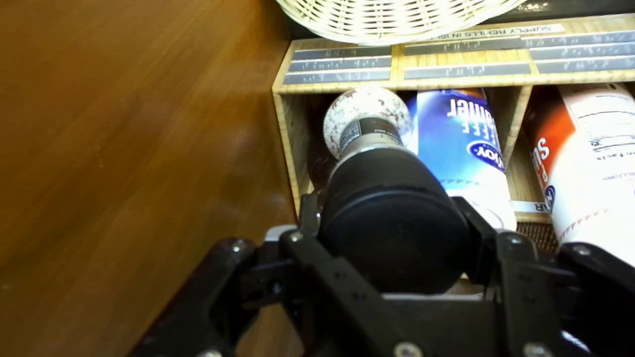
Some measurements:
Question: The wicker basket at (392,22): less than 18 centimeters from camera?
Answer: no

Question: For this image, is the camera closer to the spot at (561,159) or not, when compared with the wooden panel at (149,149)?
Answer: no

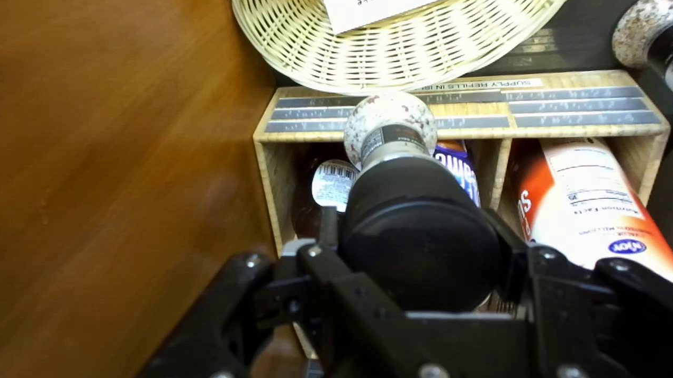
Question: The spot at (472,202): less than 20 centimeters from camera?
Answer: yes

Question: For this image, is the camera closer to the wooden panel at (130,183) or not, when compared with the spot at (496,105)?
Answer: yes

